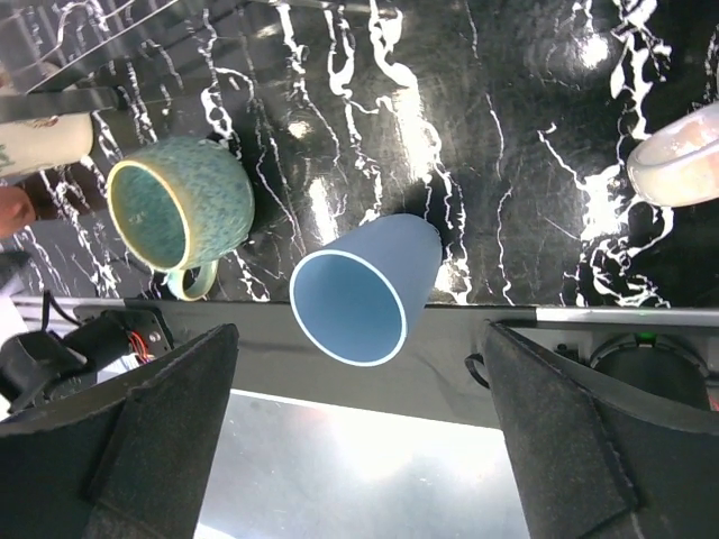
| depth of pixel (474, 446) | 40 cm |
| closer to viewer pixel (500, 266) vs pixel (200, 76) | pixel (500, 266) |
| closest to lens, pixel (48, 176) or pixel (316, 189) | pixel (316, 189) |
